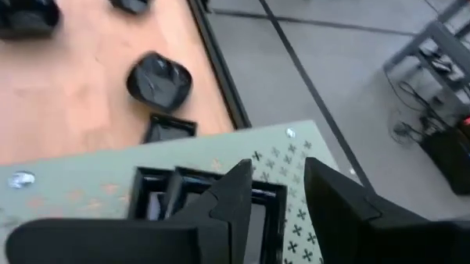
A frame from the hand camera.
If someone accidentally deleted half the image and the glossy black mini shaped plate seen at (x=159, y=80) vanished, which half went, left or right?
left
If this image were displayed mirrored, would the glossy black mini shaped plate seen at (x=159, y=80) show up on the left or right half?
right
